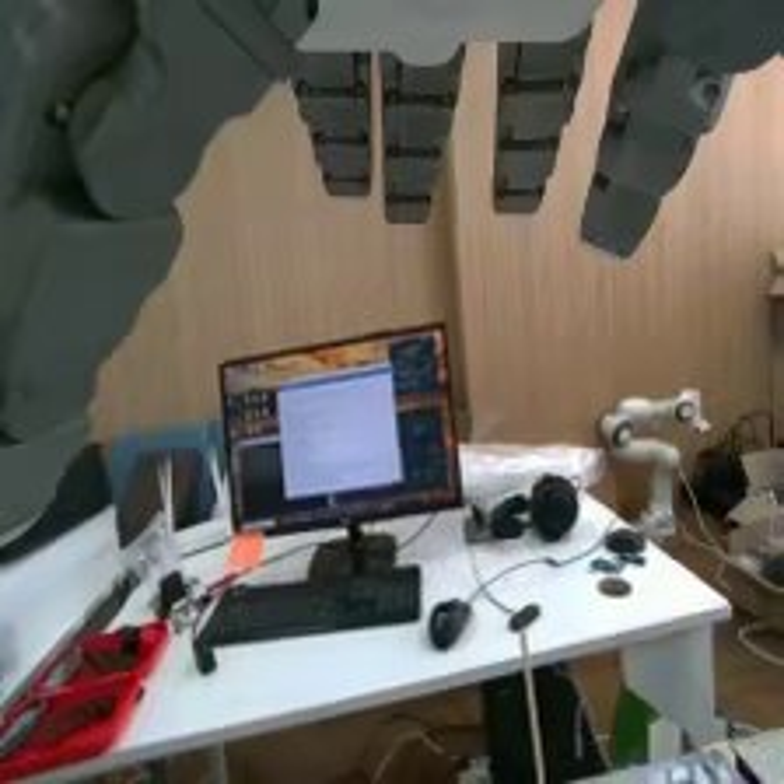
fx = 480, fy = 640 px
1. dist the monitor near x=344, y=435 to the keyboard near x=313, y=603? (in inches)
11.2 in
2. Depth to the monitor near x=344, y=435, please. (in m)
1.096 m
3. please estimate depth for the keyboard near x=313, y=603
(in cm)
96.1 cm
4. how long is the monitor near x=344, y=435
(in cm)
52.5 cm
